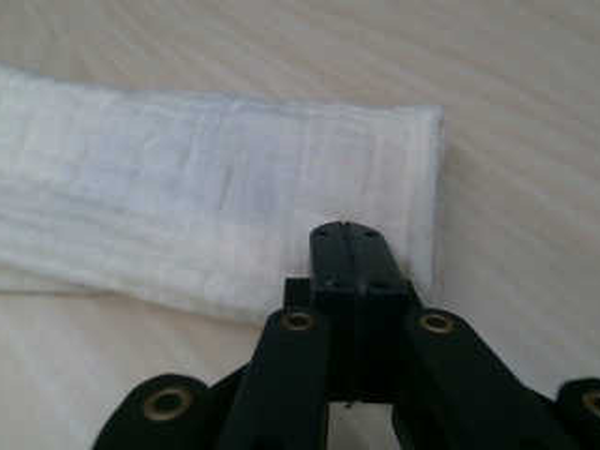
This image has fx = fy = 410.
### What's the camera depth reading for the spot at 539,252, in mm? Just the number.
122

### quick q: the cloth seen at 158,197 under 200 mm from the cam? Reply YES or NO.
YES

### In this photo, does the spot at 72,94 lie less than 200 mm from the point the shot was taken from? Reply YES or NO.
YES

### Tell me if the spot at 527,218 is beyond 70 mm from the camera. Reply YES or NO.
YES

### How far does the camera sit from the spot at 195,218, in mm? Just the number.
105

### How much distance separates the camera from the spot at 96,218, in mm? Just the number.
105

